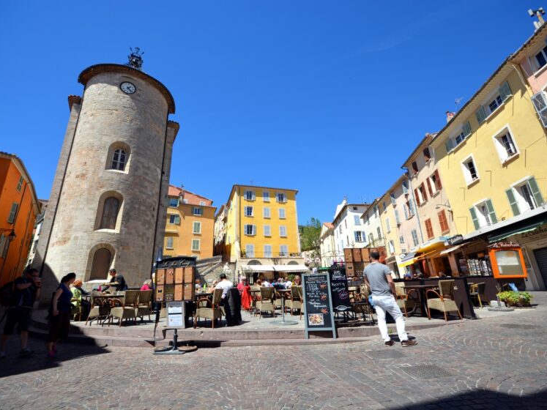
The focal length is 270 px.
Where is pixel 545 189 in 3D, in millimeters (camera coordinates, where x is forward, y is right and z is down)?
(12566, 12467, -688)

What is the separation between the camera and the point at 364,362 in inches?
172

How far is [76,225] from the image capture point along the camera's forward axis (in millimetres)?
15109

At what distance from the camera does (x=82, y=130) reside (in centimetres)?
1746

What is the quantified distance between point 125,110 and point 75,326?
15.1 m

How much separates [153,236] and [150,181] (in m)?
3.77

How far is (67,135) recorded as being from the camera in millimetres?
18183

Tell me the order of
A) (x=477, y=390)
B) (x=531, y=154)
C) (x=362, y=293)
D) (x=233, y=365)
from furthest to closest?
1. (x=531, y=154)
2. (x=362, y=293)
3. (x=233, y=365)
4. (x=477, y=390)

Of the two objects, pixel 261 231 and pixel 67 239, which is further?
pixel 261 231

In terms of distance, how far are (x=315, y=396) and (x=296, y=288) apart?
5.74 metres

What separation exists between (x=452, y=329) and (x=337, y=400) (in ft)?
14.8

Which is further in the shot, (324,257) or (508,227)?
(324,257)

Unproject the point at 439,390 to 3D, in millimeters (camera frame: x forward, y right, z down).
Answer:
(3062, 1864, 2083)

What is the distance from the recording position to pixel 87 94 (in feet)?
61.1

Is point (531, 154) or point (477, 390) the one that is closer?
point (477, 390)

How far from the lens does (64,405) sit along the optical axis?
10.4 ft

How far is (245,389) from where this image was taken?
349 cm

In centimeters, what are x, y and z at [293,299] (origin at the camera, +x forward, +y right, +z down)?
(917, 66, 320)

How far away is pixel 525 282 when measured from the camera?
14.0 m

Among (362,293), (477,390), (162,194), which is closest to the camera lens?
(477,390)

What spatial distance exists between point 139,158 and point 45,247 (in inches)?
290

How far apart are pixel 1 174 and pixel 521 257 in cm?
2820

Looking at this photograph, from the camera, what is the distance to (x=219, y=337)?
637cm
